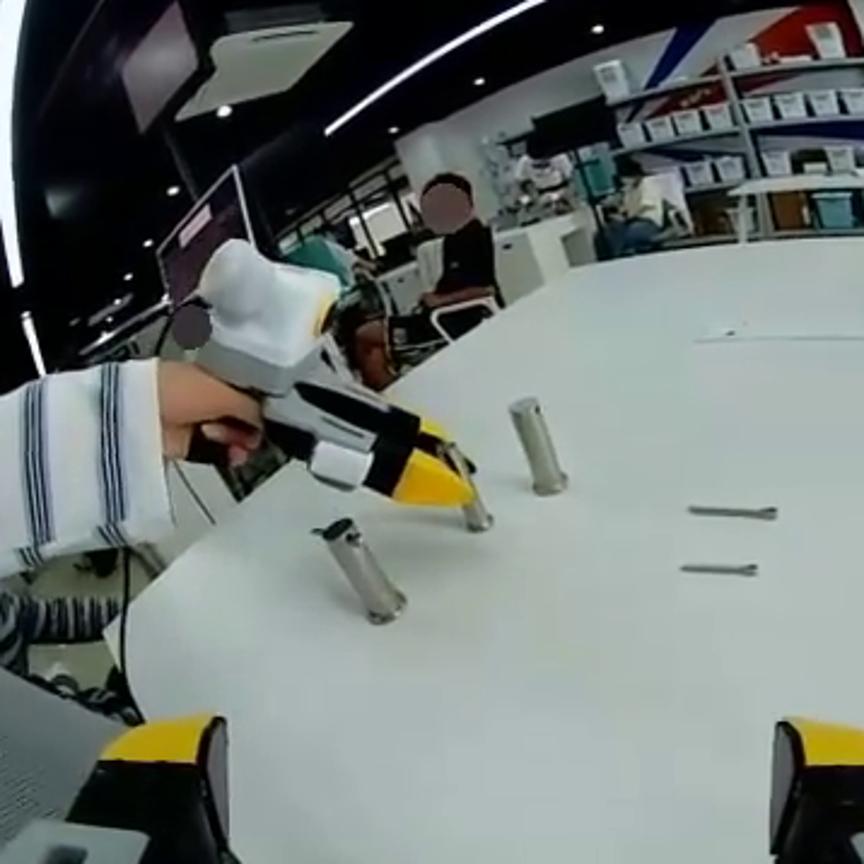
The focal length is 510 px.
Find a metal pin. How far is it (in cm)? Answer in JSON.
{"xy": [529, 423], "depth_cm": 32.2}
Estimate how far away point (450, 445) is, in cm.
31.9
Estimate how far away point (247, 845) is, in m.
0.185
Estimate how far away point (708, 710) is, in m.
0.174
